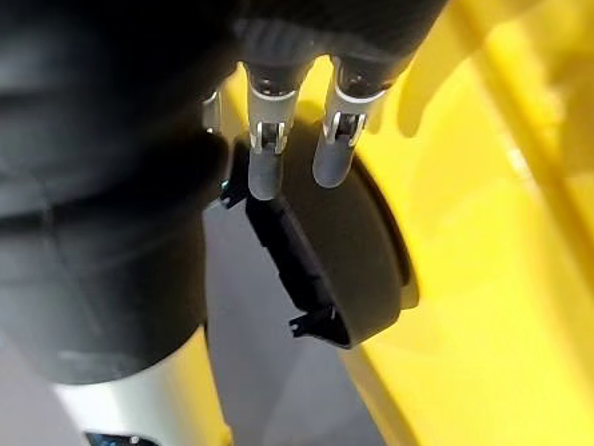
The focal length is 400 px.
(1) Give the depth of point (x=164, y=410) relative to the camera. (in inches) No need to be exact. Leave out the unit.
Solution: 3
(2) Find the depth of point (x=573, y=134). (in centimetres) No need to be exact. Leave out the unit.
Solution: 16
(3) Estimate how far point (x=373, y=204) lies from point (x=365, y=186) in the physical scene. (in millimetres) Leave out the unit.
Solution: 13
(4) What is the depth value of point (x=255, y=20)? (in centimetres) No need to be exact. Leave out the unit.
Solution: 7
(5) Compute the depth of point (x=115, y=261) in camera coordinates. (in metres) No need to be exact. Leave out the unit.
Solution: 0.06
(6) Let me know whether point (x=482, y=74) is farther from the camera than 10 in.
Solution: Nope.
